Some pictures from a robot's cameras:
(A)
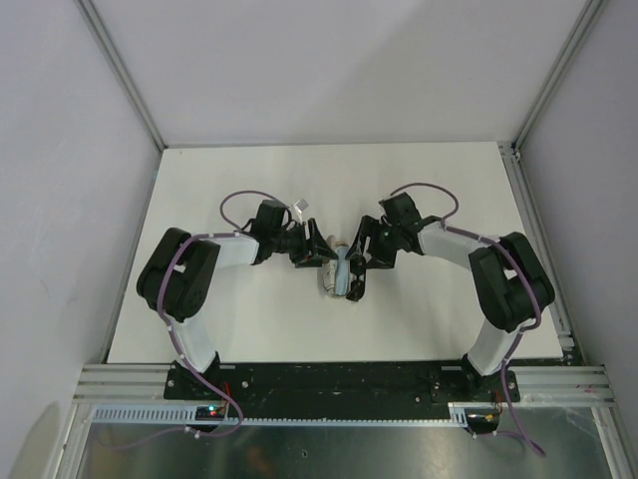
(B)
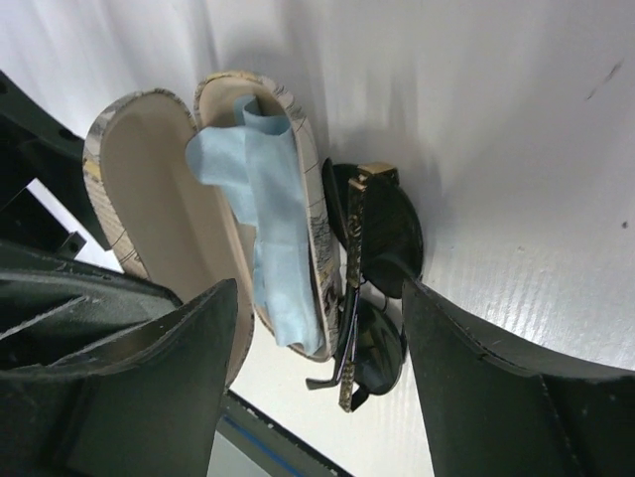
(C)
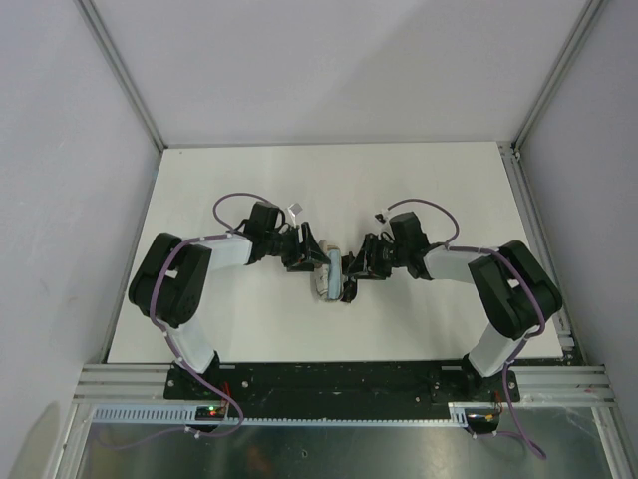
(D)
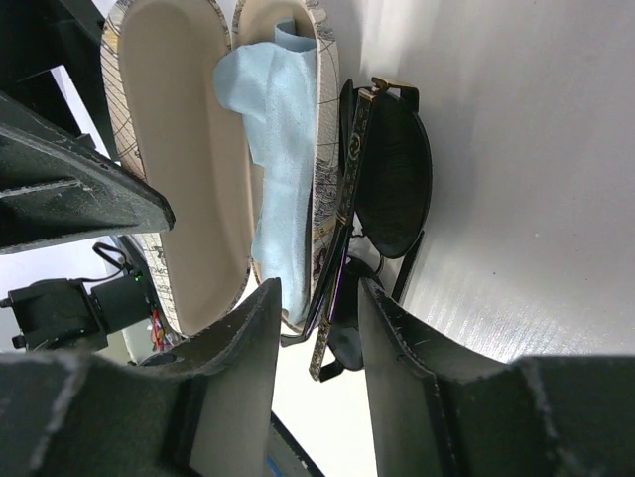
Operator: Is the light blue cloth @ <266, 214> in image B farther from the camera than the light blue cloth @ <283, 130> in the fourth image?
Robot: Yes.
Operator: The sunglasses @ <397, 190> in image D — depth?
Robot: Around 13.6cm.
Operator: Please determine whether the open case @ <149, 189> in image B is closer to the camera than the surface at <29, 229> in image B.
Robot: Yes.
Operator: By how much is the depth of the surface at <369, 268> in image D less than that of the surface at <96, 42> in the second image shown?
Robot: 8.2cm.
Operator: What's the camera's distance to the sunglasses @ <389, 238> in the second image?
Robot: Around 15.6cm.
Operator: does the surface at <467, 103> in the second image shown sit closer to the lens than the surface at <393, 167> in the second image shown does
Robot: Yes.
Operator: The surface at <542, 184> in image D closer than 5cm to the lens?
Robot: No.
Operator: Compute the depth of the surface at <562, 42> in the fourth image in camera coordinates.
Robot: Around 9.4cm.
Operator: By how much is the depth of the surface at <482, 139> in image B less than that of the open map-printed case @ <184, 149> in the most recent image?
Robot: 3.7cm.
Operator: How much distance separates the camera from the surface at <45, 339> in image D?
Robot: Around 39.9cm.
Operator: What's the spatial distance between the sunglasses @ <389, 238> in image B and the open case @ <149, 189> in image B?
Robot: Around 10.3cm.
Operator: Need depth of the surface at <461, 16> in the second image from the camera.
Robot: Around 11.3cm.
